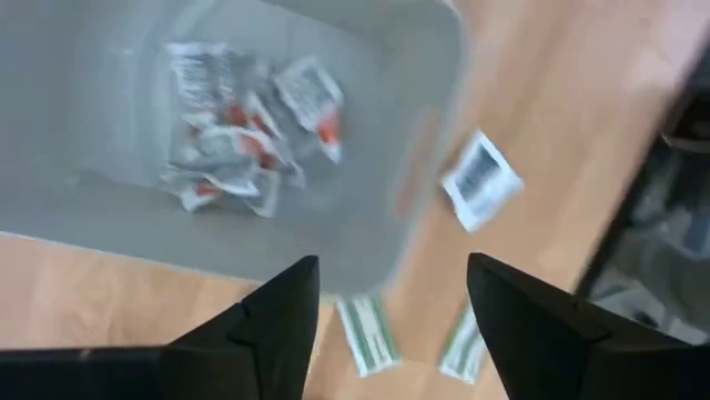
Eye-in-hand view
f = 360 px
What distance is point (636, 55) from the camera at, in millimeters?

244 mm.

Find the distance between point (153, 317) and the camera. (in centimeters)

23.6 cm.

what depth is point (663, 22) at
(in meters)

0.241 m.

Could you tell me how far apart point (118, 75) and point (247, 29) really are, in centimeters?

7.6 cm.

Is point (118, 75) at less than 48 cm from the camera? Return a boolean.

True

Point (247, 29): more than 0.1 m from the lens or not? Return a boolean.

True

